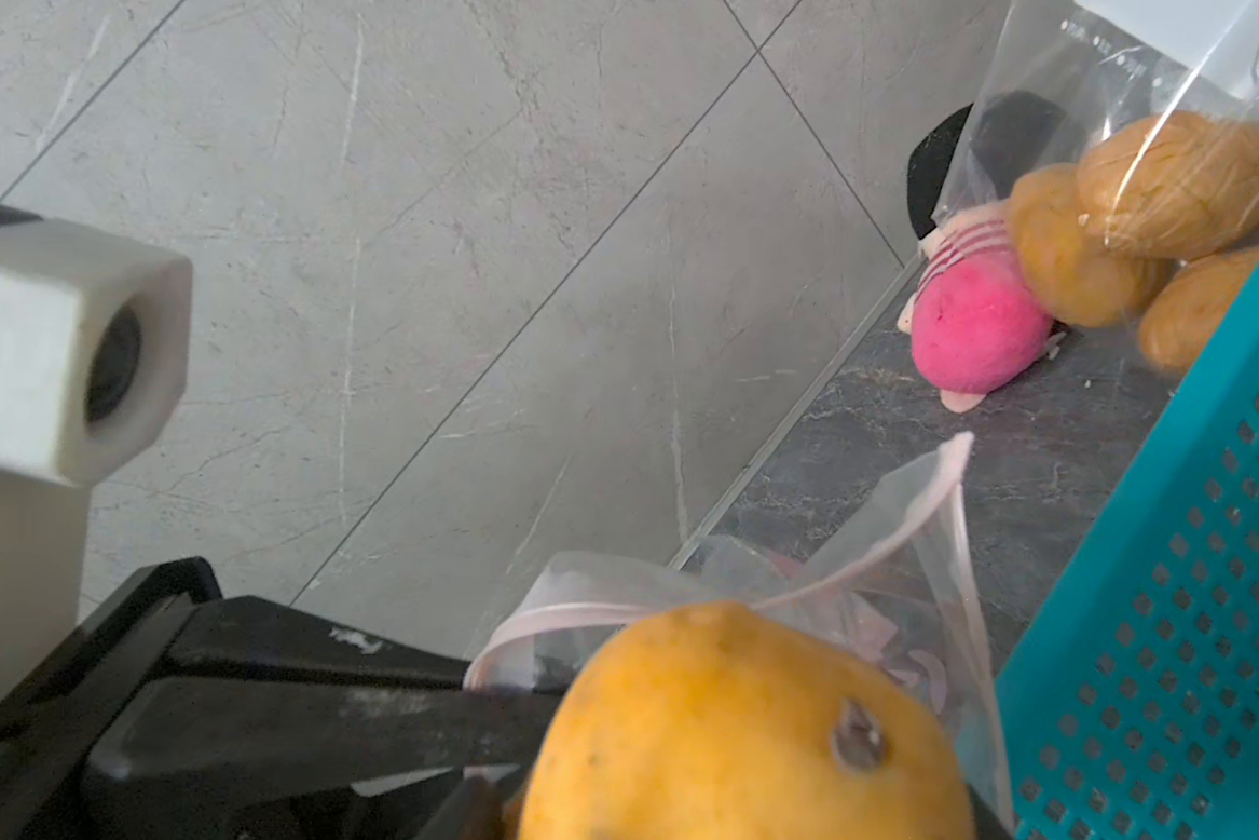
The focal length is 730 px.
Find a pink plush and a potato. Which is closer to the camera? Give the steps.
Pink plush: at (975, 321), depth ≈ 39.1 cm
Potato: at (1177, 181), depth ≈ 27.7 cm
Comparison: 27.7 < 39.1
Answer: potato
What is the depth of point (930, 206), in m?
0.458
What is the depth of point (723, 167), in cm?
54.4
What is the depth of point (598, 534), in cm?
58.4
